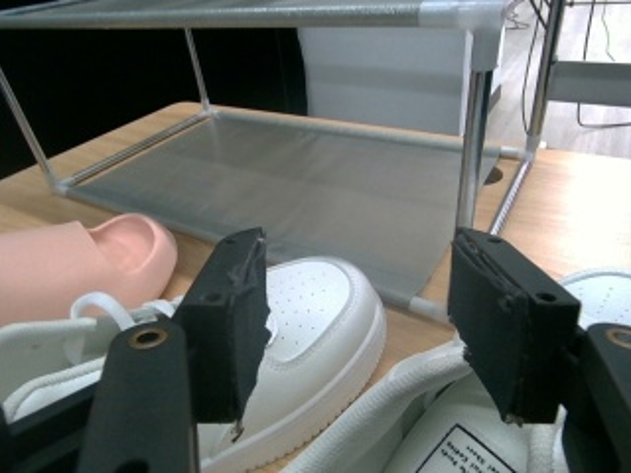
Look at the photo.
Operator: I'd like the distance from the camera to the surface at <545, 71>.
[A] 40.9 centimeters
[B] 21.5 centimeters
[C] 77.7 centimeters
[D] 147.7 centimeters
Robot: A
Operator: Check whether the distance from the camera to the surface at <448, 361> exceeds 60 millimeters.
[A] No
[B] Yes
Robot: B
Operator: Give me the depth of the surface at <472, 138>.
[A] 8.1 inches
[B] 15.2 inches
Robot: A
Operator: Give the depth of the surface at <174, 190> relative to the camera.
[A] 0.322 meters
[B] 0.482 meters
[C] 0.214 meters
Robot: B
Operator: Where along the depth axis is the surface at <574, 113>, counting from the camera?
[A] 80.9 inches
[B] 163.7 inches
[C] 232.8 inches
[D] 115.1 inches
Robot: A
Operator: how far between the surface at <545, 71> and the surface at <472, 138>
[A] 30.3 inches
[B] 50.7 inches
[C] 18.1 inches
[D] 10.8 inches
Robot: D
